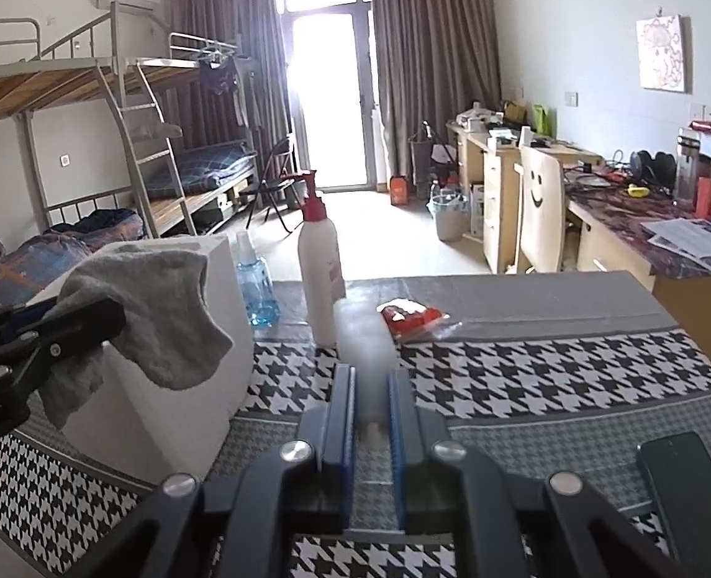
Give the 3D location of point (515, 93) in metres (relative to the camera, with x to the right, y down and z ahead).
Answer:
(1.338, -1.647, 2.699)

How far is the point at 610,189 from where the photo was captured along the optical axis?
937 mm

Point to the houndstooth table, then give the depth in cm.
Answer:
(556, 372), 35.0 cm

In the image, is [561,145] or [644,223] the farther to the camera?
[561,145]

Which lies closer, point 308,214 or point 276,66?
point 308,214

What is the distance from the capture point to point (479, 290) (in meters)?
0.52

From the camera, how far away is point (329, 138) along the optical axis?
146.36 inches

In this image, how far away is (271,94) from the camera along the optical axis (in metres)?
3.33

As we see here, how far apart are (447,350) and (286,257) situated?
2262 mm

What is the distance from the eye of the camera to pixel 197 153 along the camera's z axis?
11.172 feet

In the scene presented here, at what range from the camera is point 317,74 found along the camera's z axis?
3.40 metres

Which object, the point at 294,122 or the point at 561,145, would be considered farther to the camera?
the point at 294,122

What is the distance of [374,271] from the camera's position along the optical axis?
228.4 cm

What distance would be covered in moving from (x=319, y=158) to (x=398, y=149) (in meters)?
0.86

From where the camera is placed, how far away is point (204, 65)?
2.40 meters

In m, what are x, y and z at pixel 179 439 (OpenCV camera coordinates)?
(-0.134, 0.114, 0.251)

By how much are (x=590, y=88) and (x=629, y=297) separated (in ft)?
5.49

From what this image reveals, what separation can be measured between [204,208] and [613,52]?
3074mm
